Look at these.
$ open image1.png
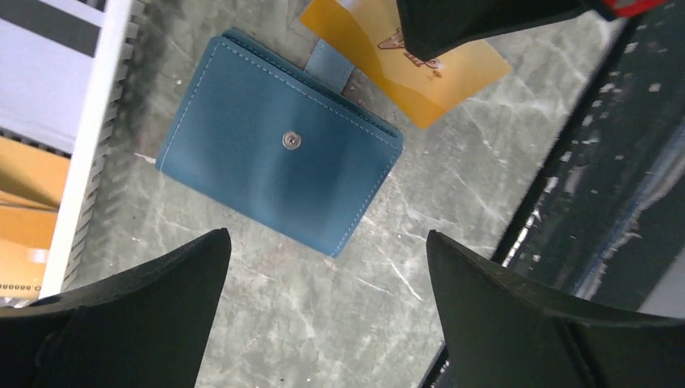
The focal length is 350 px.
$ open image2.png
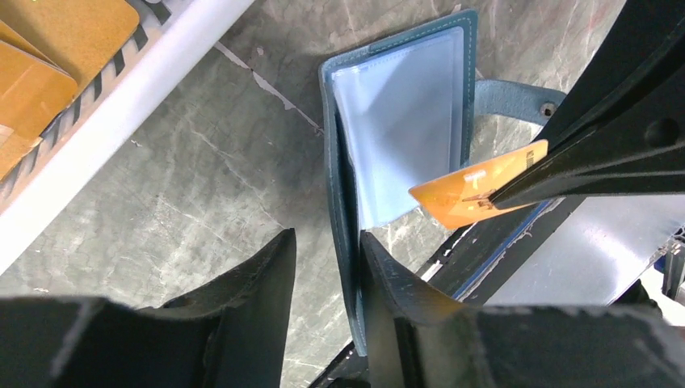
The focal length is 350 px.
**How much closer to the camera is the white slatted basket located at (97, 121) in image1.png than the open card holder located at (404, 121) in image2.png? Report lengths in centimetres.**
4.1

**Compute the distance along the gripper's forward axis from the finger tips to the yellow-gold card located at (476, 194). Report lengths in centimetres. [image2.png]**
2.1

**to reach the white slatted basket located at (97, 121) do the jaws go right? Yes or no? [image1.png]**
No.

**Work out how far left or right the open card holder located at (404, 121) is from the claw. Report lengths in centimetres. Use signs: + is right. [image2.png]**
3.7

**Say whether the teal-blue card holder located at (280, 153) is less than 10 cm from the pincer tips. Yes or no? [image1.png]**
Yes.

